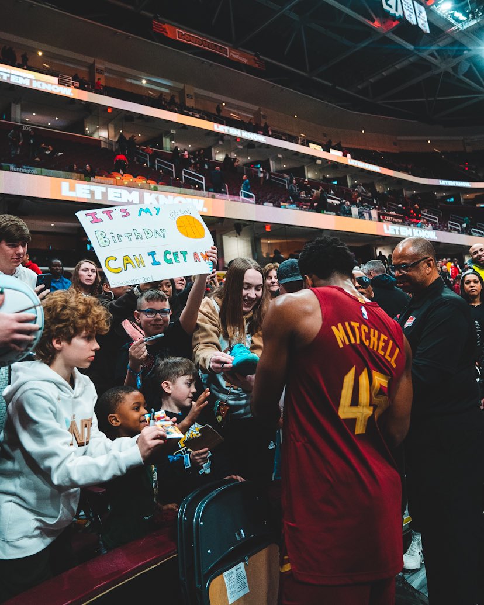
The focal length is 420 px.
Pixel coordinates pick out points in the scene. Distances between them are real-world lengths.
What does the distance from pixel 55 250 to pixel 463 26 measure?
1893 centimetres

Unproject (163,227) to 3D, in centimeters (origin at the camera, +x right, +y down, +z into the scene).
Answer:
(-51, -48, 271)

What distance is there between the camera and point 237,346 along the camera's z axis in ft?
6.01

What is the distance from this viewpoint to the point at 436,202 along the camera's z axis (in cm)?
2802

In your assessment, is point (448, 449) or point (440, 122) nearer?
point (448, 449)

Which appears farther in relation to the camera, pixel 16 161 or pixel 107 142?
pixel 107 142

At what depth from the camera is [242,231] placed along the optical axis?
1888 centimetres

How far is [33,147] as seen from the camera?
1483cm

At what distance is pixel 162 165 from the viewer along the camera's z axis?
17422 millimetres

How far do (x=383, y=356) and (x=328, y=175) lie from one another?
2567cm

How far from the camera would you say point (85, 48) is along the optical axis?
17719 mm

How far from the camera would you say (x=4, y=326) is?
1080 mm

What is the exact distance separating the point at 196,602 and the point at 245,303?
1307 mm

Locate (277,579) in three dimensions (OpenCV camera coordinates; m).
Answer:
(0.14, 1.10, 1.66)

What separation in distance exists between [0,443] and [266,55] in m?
24.4

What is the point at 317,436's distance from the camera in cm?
129

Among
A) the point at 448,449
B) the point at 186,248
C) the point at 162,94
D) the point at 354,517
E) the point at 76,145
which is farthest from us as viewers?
the point at 162,94

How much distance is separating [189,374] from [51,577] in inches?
40.1

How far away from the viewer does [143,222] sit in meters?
2.67

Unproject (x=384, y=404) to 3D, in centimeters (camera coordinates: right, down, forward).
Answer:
(49, 35, 144)

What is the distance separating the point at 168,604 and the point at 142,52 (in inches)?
853

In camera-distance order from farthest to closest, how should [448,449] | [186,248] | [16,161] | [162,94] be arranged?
1. [162,94]
2. [16,161]
3. [186,248]
4. [448,449]

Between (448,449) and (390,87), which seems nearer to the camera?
(448,449)
